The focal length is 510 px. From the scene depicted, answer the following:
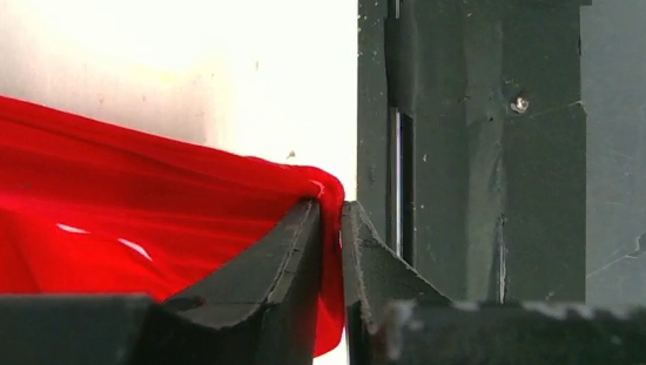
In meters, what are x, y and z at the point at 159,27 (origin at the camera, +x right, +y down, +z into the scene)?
(-0.079, -0.075, 0.246)

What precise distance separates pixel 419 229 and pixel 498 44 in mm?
126

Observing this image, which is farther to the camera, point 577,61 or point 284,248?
point 577,61

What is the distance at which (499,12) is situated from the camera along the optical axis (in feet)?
1.00

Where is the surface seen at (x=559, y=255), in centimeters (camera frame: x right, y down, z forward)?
(15.8, 4.8, 33.2)

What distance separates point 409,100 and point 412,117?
0.035 ft

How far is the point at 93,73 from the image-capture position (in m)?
0.24

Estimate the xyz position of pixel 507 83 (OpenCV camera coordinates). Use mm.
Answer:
(117, -62, 311)

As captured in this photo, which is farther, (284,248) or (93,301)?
(284,248)

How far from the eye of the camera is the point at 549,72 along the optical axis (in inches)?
12.59

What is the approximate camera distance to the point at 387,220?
0.30 metres

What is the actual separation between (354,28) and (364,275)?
0.22m

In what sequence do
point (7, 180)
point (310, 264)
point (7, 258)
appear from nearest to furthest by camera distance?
point (310, 264) < point (7, 180) < point (7, 258)

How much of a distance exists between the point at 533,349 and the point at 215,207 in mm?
125

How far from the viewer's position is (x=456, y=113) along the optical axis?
303 mm

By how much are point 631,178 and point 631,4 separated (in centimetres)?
12.5

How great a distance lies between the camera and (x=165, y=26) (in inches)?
9.72

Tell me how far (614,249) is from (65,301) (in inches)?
15.23

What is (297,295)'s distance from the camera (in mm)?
96

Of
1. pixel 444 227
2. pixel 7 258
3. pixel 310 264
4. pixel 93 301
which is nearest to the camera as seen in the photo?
pixel 93 301

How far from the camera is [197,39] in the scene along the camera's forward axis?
25.2 centimetres

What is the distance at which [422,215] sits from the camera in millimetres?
300

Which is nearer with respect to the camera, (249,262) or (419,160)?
(249,262)
